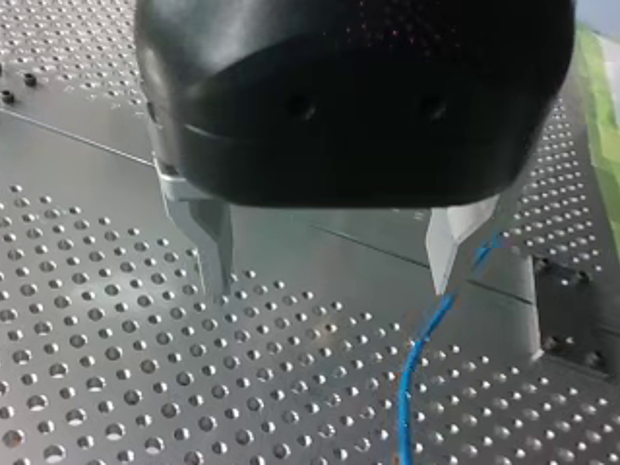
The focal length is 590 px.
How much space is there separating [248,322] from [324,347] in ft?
0.157

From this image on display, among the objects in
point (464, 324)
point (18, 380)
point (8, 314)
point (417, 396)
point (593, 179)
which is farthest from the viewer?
point (593, 179)

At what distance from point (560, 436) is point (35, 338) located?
0.995 ft

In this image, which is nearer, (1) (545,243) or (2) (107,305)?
(2) (107,305)

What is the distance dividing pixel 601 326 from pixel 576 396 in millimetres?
80

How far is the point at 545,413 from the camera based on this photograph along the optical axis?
0.361 m

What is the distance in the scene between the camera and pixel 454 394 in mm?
353

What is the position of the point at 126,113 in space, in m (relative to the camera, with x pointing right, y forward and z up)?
(-0.146, 0.469, 0.095)

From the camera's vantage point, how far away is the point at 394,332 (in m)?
0.377

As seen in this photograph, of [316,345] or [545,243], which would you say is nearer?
[316,345]

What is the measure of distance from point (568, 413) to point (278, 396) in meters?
0.183

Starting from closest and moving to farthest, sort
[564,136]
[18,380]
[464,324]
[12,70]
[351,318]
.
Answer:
[18,380], [351,318], [464,324], [12,70], [564,136]

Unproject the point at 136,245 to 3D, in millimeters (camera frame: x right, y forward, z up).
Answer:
(-110, 371, -8)

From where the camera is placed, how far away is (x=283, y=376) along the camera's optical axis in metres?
0.328

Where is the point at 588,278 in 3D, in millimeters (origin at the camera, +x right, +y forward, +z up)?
(215, 464, -35)

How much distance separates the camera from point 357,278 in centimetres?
40.4

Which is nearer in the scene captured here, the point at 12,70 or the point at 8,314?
the point at 8,314

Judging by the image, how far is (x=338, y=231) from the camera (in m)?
0.435

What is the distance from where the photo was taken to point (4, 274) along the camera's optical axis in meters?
0.327

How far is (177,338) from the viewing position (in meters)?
0.328

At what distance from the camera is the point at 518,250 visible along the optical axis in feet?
1.566

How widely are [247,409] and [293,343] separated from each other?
5.7cm

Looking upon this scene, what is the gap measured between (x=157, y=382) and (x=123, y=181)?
0.163m
